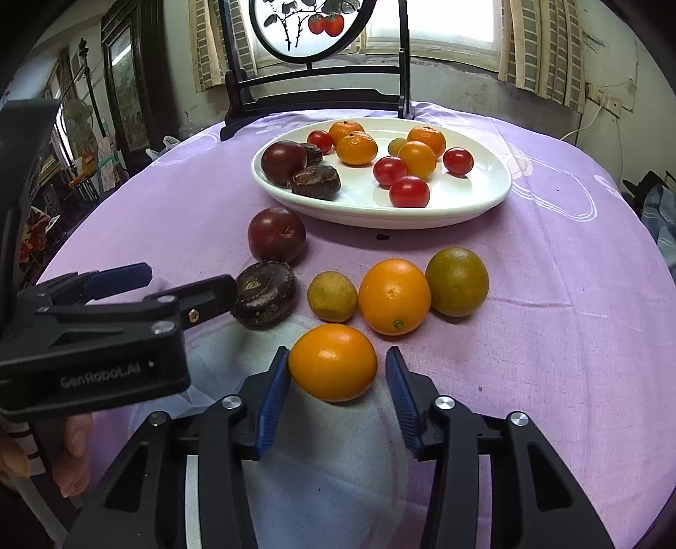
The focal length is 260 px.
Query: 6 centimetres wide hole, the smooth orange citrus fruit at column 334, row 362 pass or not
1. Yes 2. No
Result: 1
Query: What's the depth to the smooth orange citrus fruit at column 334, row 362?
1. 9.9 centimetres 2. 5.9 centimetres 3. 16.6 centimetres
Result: 1
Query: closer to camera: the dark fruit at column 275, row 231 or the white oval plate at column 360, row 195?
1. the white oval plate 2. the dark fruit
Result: 2
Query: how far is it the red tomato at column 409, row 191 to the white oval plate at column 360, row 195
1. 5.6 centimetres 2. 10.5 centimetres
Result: 1
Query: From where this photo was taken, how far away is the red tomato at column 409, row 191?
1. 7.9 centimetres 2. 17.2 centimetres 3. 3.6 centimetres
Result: 2
